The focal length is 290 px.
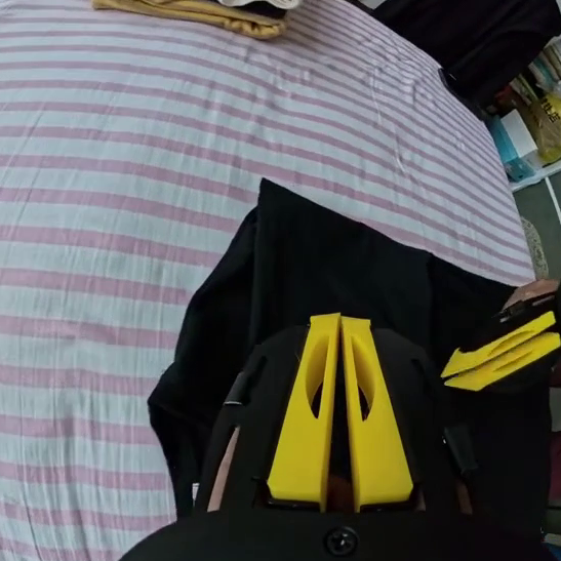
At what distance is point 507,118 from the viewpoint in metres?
1.713

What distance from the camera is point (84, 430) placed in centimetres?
21.0

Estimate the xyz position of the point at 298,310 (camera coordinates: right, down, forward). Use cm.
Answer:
(2.0, 3.2, 31.9)

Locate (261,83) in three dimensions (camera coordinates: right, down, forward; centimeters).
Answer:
(-4.2, -31.4, 41.3)

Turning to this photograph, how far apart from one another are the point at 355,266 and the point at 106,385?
0.312 meters

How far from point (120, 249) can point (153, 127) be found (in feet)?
0.536

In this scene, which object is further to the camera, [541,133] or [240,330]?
[541,133]

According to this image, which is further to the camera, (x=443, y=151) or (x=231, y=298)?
(x=443, y=151)

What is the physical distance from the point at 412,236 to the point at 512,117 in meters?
2.392

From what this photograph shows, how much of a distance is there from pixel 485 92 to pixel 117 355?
6.737ft

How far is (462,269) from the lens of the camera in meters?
0.465

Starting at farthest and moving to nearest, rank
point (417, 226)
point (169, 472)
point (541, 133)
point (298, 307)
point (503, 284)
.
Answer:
point (541, 133) → point (503, 284) → point (417, 226) → point (298, 307) → point (169, 472)

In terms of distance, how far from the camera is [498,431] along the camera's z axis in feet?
1.322

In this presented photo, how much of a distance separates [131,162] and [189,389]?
9.92 inches

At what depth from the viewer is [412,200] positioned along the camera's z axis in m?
0.469

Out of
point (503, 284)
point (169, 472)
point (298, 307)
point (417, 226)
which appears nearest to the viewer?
point (169, 472)

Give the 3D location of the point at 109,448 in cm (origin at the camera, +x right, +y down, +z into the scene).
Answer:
(-16.3, 14.3, 21.3)

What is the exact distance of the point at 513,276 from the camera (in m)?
0.569

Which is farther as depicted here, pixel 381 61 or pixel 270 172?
pixel 381 61

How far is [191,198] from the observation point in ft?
1.042

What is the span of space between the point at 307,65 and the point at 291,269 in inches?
16.49

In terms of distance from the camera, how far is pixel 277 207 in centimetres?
34.3

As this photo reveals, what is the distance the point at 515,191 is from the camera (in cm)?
197.5
